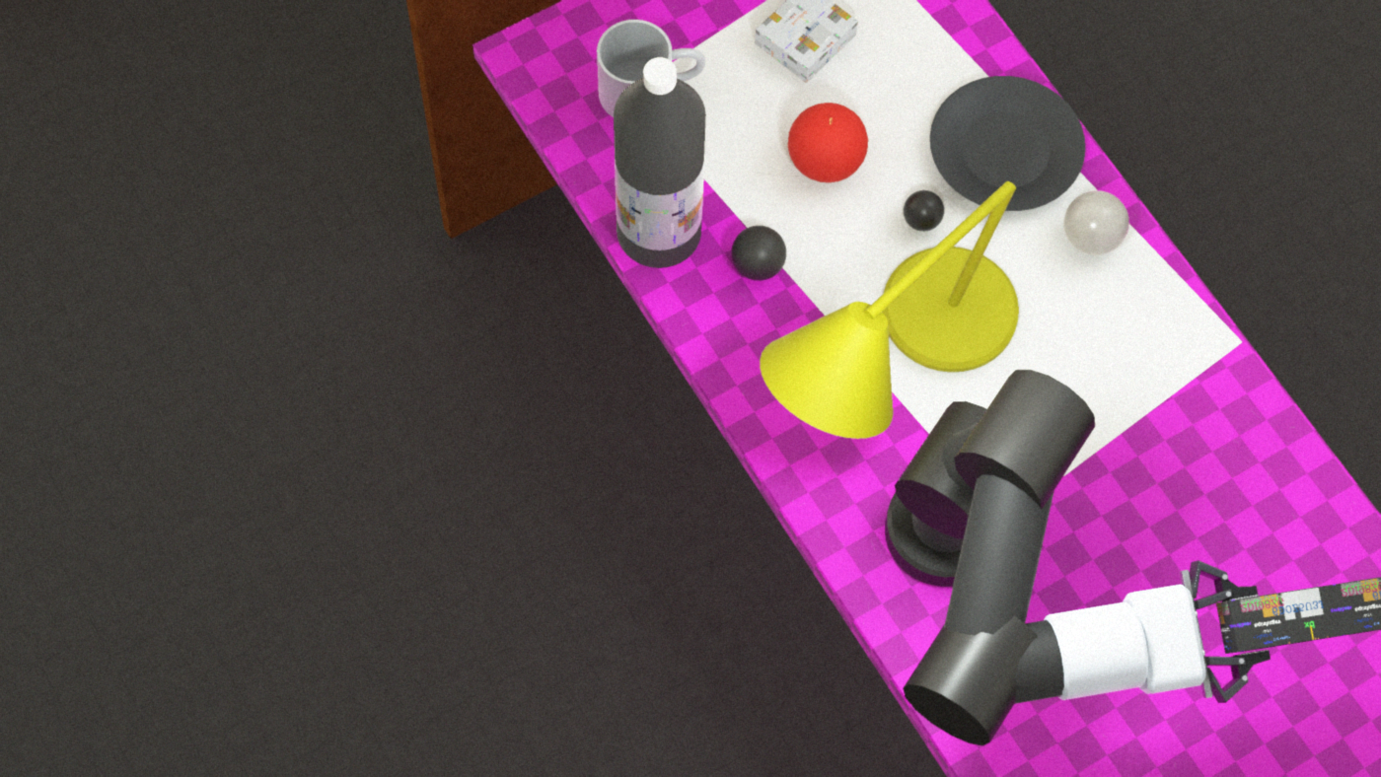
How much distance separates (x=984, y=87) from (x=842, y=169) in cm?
20.0

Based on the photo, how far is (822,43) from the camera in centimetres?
260.1

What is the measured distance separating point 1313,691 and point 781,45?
0.860 meters

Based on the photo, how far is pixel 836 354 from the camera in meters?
2.234

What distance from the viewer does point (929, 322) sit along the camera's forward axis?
97.64 inches

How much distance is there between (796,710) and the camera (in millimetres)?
3011

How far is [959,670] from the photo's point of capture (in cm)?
207.5

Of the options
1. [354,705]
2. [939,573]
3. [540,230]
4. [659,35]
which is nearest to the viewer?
[939,573]

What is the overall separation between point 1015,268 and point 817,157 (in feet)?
0.772

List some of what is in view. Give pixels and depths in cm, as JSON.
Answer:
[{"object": "bottle", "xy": [659, 167], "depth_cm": 233.0}, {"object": "ball", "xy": [759, 252], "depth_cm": 247.0}]

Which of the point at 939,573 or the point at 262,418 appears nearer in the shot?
the point at 939,573

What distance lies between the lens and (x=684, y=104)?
2.291 m

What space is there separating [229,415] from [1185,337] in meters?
1.287

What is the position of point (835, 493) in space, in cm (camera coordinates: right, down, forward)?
(14.3, 10.4, 242.2)

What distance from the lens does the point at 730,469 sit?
314.1 centimetres

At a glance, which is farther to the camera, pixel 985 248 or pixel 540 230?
pixel 540 230

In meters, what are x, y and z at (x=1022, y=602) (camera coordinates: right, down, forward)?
(0.285, 0.184, 2.102)

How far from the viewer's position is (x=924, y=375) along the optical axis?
97.48 inches
